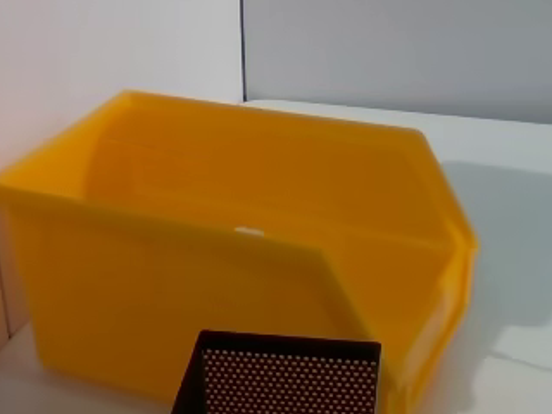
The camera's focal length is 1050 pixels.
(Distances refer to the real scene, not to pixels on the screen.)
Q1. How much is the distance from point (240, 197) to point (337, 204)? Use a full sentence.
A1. The vector from point (240, 197) to point (337, 204) has a length of 6 cm.

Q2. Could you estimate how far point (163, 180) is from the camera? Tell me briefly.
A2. The picture puts point (163, 180) at a depth of 62 cm.

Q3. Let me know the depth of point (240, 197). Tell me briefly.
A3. The camera's distance to point (240, 197) comes out to 61 cm.

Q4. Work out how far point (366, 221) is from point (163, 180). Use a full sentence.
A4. Measured in 3D, the distance from point (366, 221) to point (163, 180) is 13 cm.

